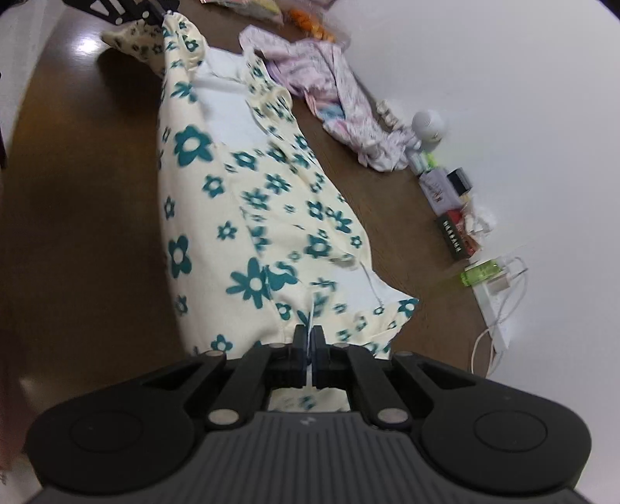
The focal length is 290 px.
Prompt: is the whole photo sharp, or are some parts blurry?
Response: some parts are blurry, and the picture looks a bit soft overall.

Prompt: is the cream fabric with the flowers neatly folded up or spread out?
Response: spread out, with one side lifted

Prompt: What's the z-distance of the spot located at [482, 271] from the camera in inches?
Response: 21.0 inches

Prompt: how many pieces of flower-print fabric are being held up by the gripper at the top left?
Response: just one

